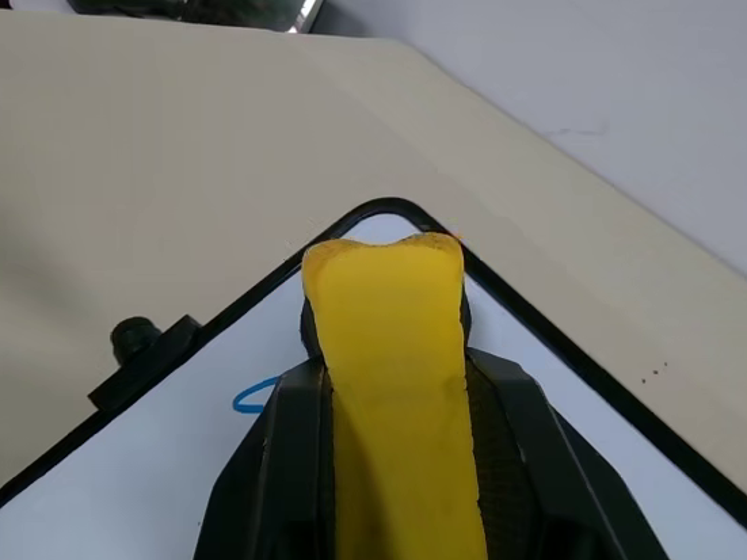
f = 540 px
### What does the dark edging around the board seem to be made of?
It looks like black plastic.

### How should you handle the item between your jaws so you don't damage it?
Keep a firm but gentle grip, since squeezing too hard could dent it.

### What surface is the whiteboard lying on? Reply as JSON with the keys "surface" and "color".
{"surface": "tabletop", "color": "beige"}

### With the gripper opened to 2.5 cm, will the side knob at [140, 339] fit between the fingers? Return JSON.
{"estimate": true}

